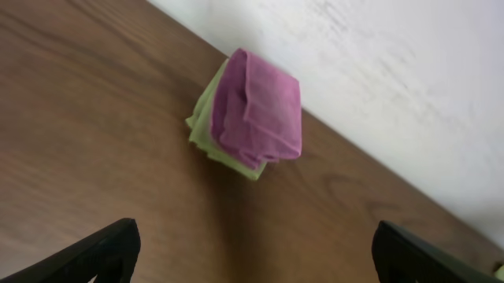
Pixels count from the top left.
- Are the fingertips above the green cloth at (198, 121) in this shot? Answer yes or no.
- no
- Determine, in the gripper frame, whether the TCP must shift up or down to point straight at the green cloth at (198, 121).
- down
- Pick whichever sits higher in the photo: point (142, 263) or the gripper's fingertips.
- the gripper's fingertips
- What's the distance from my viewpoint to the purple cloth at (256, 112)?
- approximately 32 cm
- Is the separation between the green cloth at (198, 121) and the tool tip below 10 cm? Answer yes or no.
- no
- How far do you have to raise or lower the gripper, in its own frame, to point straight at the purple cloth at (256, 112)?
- 4 cm down
